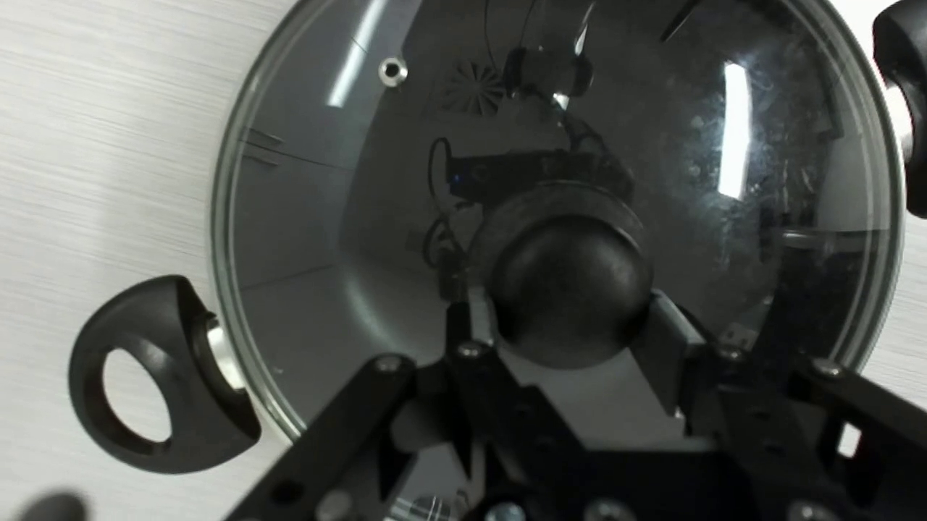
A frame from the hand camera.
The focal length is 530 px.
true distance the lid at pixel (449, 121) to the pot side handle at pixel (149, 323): 14.7 cm
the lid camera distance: 20.5 cm
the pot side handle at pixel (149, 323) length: 8.4 cm
